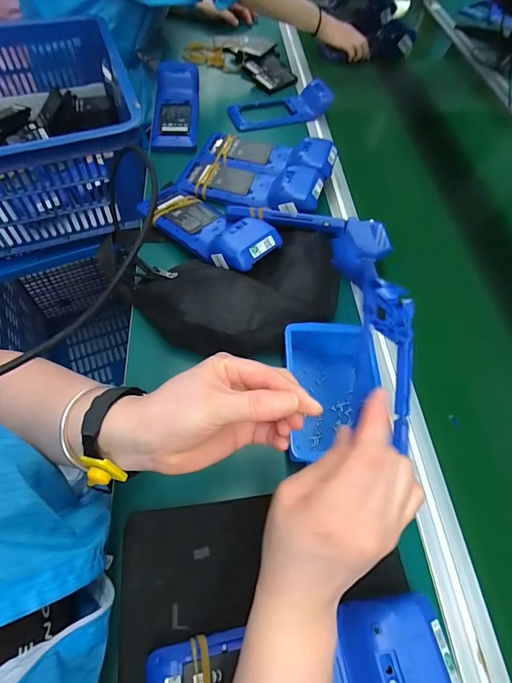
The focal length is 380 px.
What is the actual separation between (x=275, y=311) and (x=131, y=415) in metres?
0.225

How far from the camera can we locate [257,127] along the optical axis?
2.262ft

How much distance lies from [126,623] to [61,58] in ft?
2.955

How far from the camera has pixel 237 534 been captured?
0.365 m

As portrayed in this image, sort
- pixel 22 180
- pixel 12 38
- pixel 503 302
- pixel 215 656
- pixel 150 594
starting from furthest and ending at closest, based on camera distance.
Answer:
pixel 503 302 > pixel 12 38 > pixel 22 180 > pixel 150 594 > pixel 215 656

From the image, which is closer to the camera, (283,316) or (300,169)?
(283,316)

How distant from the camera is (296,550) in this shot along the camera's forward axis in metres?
0.224

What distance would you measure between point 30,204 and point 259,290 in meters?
0.379

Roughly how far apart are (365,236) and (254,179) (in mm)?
216

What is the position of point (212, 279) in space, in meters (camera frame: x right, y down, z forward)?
(-0.052, -0.075, 0.441)

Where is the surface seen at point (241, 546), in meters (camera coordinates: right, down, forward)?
(-0.015, 0.184, 0.360)

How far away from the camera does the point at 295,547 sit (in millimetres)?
225

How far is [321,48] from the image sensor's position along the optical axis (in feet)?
2.803

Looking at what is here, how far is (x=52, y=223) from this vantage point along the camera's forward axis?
1.899 feet

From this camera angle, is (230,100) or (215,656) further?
(230,100)

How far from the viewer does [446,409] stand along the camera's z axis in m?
1.423

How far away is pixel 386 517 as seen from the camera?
0.223 meters

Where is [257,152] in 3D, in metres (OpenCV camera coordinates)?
(0.002, -0.319, 0.616)

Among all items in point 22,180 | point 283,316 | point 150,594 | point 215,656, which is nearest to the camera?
point 215,656

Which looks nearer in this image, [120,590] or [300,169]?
[120,590]

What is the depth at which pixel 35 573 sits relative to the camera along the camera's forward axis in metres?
0.223

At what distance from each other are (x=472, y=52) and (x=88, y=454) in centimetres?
123.0

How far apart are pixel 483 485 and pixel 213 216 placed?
1.246 metres
